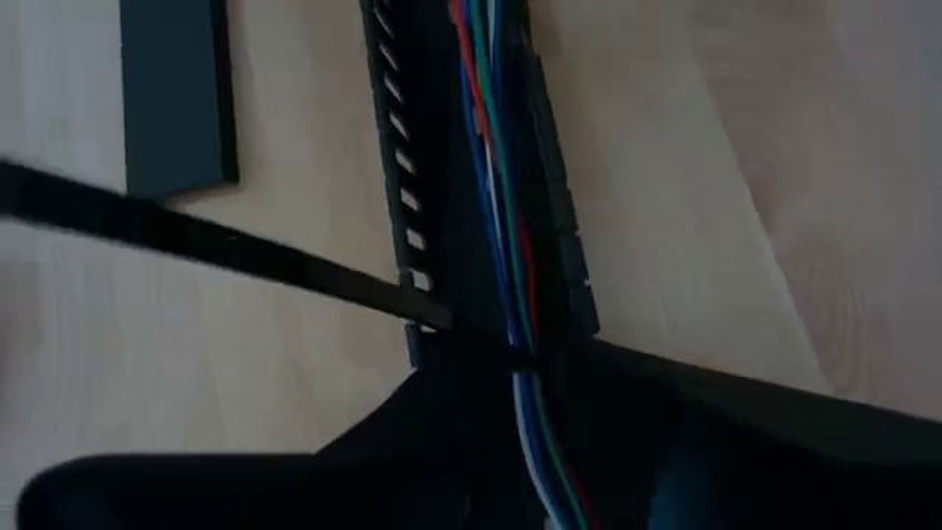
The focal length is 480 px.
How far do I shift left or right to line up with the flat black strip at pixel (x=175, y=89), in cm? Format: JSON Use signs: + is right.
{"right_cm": -14.5}
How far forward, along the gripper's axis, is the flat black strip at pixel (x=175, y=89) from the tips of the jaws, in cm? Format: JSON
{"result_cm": 13.0}
